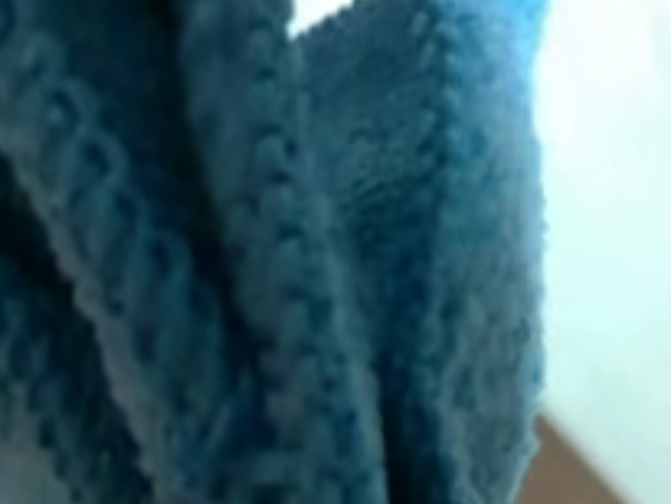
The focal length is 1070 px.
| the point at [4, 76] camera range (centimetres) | 8.2 |
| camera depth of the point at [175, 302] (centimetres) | 7.8 |
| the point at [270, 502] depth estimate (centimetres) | 7.7 |
